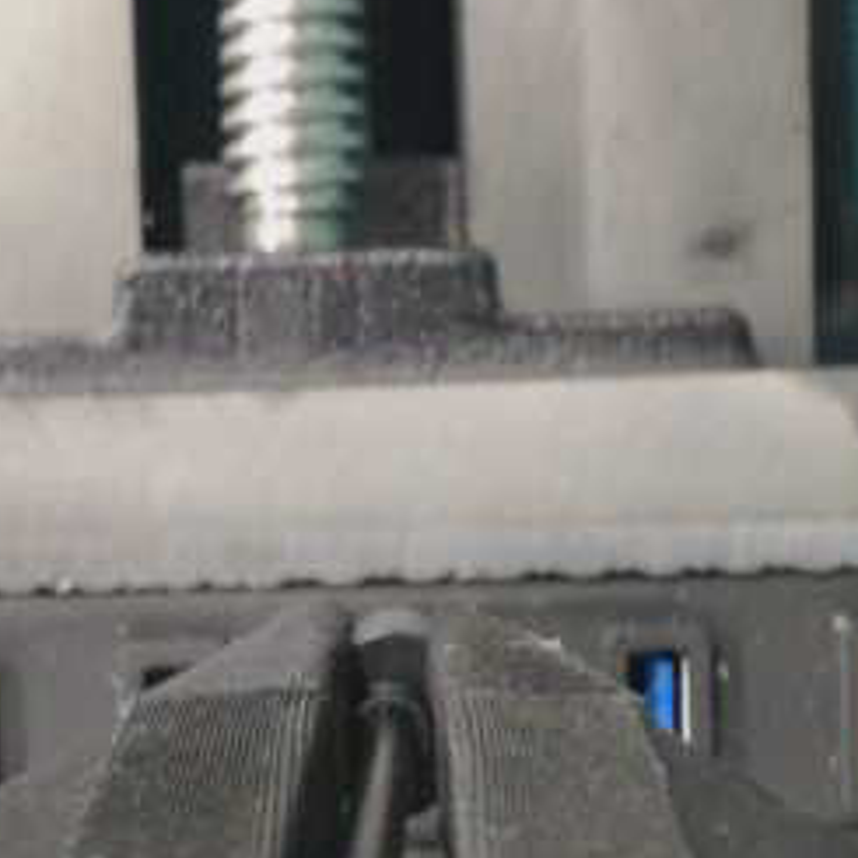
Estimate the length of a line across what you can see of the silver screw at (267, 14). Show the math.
Actual size ≈ 1.2 cm
Edges: (217, 16), (357, 13)
Size in pixels = √((357 − 217)² + (16 − 13)²) = 140 px
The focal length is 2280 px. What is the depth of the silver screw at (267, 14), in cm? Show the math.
Distance from the camera = focal length × actual size / size in pixels = 2280 × 1.2 / 140 = 19.5 cm
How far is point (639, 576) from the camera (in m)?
0.192
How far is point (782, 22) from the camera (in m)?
0.206
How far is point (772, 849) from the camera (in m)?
0.126
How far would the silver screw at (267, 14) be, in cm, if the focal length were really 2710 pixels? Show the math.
Distance from the camera = focal length × actual size / size in pixels = 2710 × 1.2 / 140 = 23.2 cm
